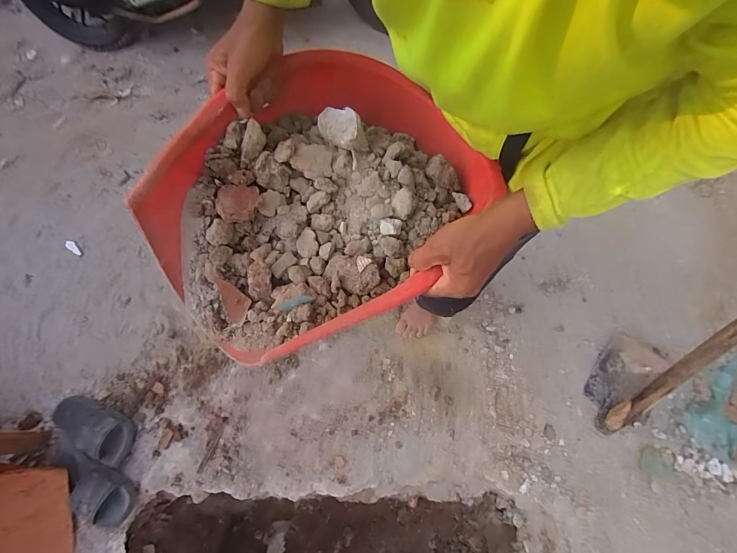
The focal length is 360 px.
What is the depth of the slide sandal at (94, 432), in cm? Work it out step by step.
Opposite edges: (55, 407), (131, 449)
Actual span: about 24.3 cm
Apparent span = sqrt((131 - 55)^2 + (449 - 407)^2) = 87 px
Depth = focal length * actual span / apparent span = 360 * 24.3 / 87 = 100.6 cm
